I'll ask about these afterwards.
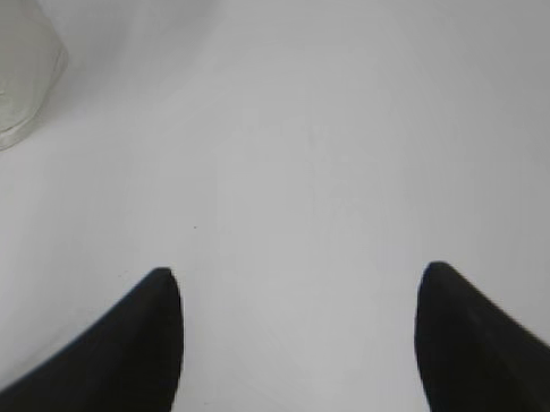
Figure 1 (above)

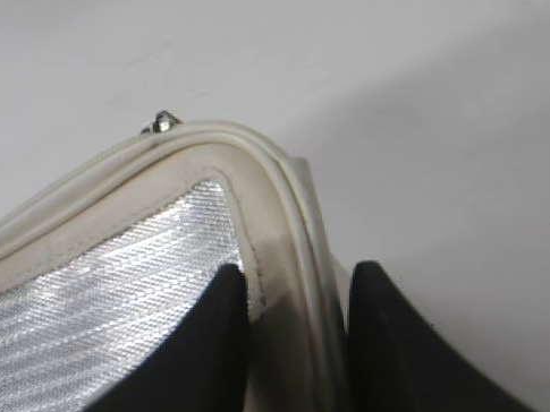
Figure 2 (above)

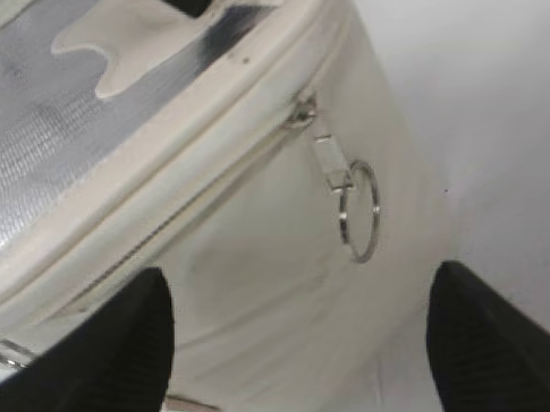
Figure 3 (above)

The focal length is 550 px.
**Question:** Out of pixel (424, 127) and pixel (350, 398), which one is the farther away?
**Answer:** Pixel (424, 127) is more distant.

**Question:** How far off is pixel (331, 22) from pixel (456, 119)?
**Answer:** It's about 163 millimeters.

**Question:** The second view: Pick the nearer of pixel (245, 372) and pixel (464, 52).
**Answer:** That's pixel (245, 372).

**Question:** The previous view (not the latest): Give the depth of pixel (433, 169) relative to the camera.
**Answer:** About 242 millimeters.

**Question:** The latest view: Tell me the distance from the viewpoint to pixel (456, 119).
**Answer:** Its depth is about 277 millimeters.

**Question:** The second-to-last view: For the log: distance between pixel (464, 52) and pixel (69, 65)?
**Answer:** It's about 257 millimeters.

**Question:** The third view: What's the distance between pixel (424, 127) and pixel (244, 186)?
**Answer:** About 173 millimeters.

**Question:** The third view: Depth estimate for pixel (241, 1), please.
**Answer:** Approximately 159 millimeters.

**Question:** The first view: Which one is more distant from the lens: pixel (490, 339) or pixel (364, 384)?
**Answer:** Pixel (364, 384) is deeper.

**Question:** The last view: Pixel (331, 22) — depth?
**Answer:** Depth: 134 millimeters.

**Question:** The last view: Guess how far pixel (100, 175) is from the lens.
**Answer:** Maybe 126 millimeters.

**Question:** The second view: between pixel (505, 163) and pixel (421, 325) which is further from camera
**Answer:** Pixel (505, 163) is further away.

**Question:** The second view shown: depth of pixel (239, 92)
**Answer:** 309 millimeters, roughly.

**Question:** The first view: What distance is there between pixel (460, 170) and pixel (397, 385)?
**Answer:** Roughly 155 millimeters.

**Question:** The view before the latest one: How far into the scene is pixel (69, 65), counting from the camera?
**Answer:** Estimated at 381 millimeters.

